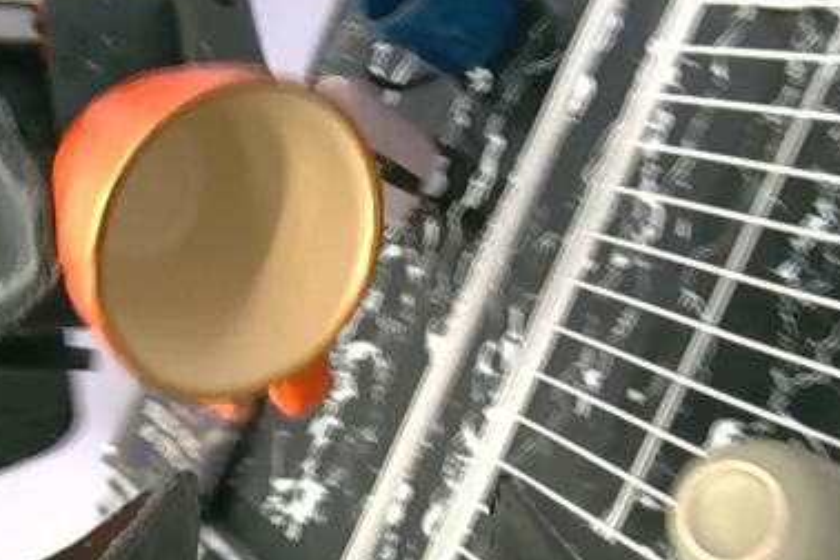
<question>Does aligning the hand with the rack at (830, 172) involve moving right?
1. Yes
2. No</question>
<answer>1.</answer>
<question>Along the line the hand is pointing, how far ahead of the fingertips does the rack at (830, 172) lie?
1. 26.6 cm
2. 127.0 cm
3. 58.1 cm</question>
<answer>1.</answer>
